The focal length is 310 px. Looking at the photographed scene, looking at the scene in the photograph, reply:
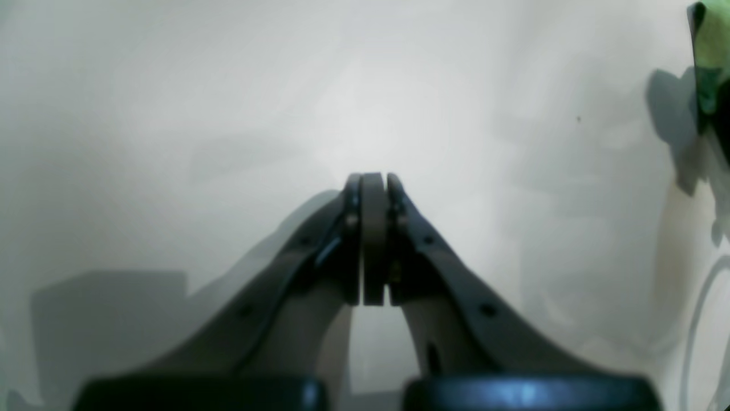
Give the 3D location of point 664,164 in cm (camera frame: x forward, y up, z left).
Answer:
(17.5, 2.6, -16.8)

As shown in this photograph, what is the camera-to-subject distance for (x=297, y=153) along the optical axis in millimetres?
126

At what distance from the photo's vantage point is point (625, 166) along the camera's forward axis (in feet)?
0.55

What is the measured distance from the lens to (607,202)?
0.540 ft

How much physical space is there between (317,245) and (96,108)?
0.10m

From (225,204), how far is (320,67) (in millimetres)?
67

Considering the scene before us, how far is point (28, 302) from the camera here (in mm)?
104

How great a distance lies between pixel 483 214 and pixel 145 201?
0.459 feet

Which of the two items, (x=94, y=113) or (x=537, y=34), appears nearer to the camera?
(x=94, y=113)

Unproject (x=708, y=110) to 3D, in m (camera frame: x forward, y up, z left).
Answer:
(0.180, 0.059, -0.201)

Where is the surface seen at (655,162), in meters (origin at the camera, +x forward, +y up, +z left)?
(0.173, 0.026, -0.161)

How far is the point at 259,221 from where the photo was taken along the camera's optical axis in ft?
0.40

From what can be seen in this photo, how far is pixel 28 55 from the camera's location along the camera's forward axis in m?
0.10

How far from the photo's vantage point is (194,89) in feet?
0.38

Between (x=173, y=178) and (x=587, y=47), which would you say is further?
(x=587, y=47)

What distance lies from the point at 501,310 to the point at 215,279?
0.337ft

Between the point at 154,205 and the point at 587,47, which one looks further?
the point at 587,47

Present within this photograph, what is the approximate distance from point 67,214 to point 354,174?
10.3cm

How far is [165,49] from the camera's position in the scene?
0.374ft

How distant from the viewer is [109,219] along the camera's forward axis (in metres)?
0.11

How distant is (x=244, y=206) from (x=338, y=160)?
0.04 m
